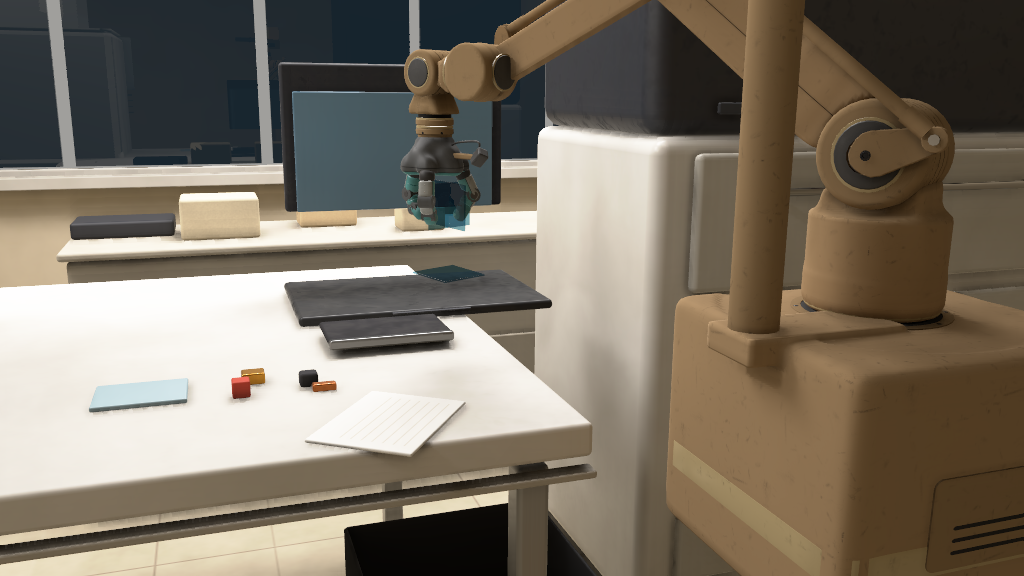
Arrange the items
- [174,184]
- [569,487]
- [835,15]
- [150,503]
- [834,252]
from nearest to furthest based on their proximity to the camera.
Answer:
[834,252], [150,503], [835,15], [569,487], [174,184]

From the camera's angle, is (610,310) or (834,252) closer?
(834,252)

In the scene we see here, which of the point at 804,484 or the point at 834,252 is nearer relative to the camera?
the point at 804,484

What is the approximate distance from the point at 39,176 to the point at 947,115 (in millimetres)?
3341

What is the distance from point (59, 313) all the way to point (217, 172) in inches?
85.82

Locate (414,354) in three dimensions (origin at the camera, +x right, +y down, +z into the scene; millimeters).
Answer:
(-168, 115, 1511)

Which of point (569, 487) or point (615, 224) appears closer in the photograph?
point (615, 224)

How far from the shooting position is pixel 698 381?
1021 mm

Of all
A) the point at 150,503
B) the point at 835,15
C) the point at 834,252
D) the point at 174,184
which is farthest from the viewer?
the point at 174,184

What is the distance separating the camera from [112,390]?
1.295 metres

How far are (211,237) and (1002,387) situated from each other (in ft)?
7.172

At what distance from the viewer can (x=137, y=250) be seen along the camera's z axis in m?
2.379

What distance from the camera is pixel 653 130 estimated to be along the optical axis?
6.169 ft

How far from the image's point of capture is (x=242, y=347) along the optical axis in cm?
154.4

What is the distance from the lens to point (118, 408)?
4.058 ft

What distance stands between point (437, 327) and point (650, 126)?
66.7 centimetres

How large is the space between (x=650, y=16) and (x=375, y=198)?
715mm

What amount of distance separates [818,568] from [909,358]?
216mm

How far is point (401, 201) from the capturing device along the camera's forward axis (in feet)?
6.559

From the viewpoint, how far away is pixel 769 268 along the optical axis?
855mm

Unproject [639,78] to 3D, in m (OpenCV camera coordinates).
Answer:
(0.273, -0.448, 1.875)

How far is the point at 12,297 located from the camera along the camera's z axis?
1895 millimetres

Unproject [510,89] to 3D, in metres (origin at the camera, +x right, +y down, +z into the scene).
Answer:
(-0.002, -0.297, 1.312)
